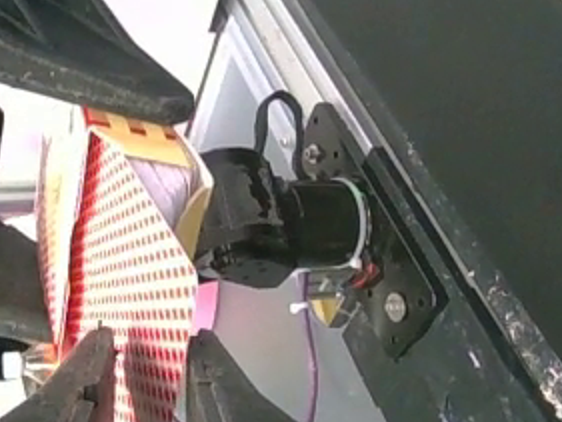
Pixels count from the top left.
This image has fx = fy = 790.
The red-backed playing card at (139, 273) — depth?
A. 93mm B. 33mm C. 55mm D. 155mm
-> D
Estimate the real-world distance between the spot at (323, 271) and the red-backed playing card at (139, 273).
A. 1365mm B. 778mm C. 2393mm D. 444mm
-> D
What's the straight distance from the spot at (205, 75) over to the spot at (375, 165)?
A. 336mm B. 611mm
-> A
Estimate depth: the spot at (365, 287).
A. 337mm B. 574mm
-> B
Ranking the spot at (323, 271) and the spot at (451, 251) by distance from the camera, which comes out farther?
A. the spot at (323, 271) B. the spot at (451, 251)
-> A
